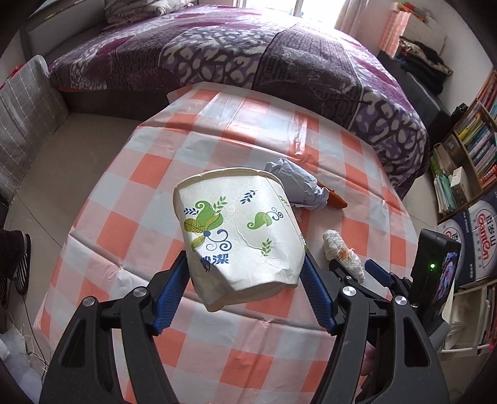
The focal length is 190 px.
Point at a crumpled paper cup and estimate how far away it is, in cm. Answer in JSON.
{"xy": [238, 233], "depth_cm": 10.0}
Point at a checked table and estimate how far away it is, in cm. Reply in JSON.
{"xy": [248, 130], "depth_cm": 31.7}
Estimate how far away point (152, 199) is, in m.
0.251
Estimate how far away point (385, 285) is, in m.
0.185
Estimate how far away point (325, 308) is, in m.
0.070
